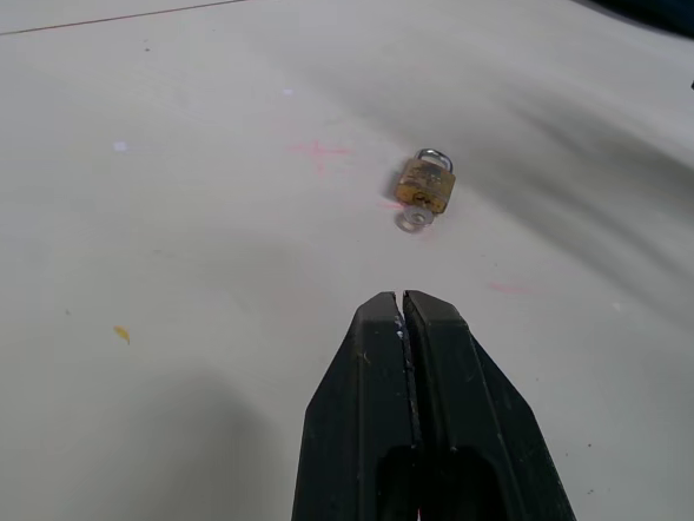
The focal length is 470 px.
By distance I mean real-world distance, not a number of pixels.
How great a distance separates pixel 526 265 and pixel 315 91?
14.1 cm

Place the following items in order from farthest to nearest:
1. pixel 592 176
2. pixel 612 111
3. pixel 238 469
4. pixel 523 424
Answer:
pixel 612 111
pixel 592 176
pixel 238 469
pixel 523 424

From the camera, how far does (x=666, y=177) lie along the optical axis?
0.920 ft

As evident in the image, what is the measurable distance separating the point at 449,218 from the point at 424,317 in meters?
0.129

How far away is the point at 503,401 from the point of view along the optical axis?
6.5 centimetres

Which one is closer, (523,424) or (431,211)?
(523,424)

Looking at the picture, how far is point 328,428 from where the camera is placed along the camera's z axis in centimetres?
6.2

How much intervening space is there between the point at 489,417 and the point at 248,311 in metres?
0.095

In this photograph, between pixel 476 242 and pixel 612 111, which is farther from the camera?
pixel 612 111

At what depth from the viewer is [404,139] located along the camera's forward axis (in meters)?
0.235

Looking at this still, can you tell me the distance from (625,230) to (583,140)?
3.36 inches

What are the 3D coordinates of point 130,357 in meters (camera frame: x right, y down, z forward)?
(-0.059, 0.026, 0.125)

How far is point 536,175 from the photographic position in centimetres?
24.3

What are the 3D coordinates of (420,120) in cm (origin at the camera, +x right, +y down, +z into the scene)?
(4.0, -7.6, 25.3)

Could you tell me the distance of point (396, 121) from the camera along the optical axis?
24.5cm

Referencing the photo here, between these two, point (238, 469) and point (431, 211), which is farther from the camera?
point (431, 211)

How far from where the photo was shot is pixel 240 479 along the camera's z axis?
10.6cm

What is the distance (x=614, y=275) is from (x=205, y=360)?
0.174 m

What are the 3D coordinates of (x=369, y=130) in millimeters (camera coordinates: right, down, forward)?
(11, -65, 233)

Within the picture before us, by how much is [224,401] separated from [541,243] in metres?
0.151

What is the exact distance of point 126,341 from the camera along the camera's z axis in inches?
5.04

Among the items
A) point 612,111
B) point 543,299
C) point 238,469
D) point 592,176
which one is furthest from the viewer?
point 612,111

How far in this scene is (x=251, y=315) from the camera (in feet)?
0.463
